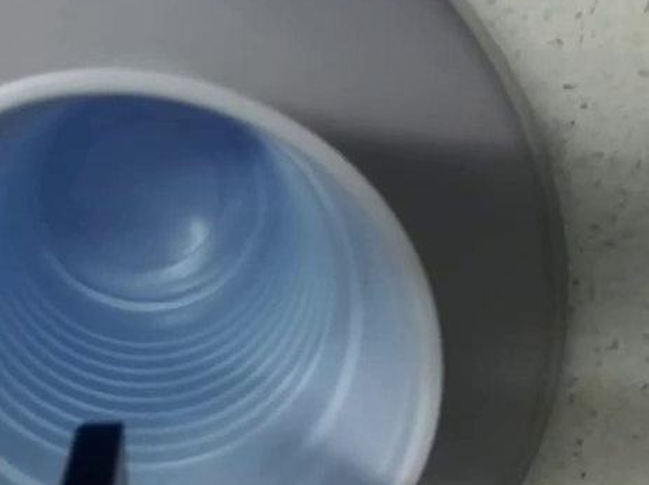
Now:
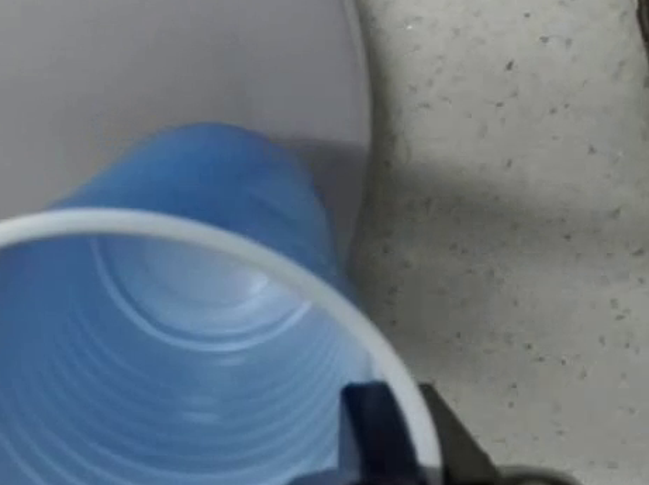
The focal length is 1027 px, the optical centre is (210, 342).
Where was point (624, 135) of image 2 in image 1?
out of view
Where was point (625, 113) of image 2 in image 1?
out of view
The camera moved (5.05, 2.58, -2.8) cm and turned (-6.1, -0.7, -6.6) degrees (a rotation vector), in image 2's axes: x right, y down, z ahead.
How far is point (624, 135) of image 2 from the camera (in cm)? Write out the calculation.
In image 1: out of view, so can't triangulate
Depth ~ 29.6 cm
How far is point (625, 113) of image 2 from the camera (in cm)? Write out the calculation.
In image 1: out of view, so can't triangulate
Depth ~ 29.3 cm
